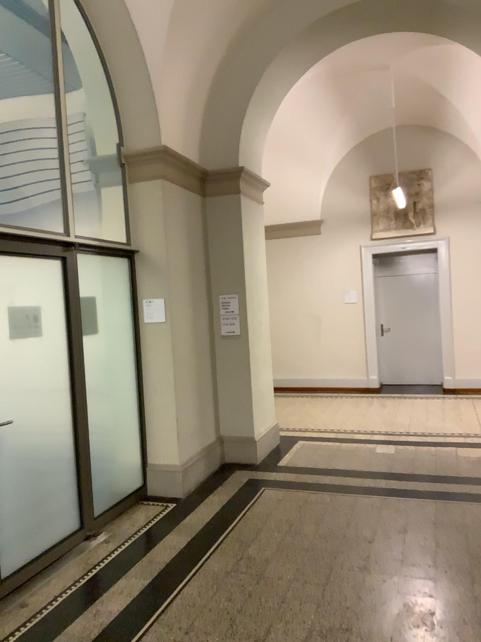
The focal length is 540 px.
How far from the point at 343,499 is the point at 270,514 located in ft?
2.11

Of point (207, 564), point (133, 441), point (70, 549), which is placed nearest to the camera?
point (207, 564)

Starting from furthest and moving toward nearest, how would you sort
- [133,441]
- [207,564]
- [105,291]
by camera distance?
[133,441] → [105,291] → [207,564]

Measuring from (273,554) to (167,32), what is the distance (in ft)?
13.3

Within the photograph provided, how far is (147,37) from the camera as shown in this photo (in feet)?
14.3

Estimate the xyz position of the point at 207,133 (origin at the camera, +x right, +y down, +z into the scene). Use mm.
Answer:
(-289, -1658, 4906)

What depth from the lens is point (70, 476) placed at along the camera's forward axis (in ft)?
12.6

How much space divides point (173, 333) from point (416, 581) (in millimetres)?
2689

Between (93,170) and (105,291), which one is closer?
(105,291)

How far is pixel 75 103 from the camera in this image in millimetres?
4719

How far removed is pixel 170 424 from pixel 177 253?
1520mm

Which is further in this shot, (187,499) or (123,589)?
(187,499)

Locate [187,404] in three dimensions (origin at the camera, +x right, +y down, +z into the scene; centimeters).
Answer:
(-47, 81, 484)

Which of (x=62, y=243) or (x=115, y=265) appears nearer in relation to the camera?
(x=62, y=243)

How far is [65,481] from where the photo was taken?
12.4 feet

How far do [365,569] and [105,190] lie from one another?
3.65 metres

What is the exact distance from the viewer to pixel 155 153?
4711 millimetres

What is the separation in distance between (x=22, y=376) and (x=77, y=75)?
2.72 meters

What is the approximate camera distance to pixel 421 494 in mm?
4363

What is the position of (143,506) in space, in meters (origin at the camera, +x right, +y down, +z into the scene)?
(-0.80, 1.59, 4.42)

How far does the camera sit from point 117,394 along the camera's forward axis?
4.47 m

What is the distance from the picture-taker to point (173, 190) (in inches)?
191

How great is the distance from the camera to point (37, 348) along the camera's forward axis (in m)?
3.57
